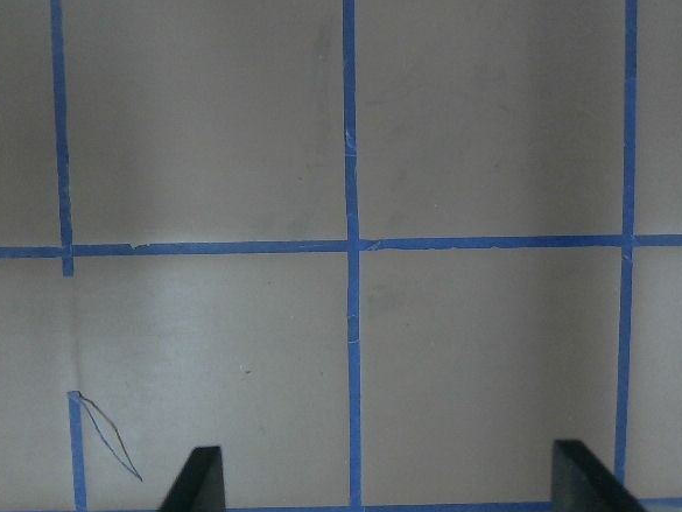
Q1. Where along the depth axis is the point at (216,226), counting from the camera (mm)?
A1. Approx. 467 mm.

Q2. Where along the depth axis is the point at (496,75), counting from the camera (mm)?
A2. Approx. 458 mm.

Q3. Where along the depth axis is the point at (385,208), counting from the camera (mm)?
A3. Approx. 466 mm.

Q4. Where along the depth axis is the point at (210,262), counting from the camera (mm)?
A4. Approx. 469 mm.

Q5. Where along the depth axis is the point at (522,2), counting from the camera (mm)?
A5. Approx. 453 mm.

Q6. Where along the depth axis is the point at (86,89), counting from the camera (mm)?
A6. Approx. 458 mm.

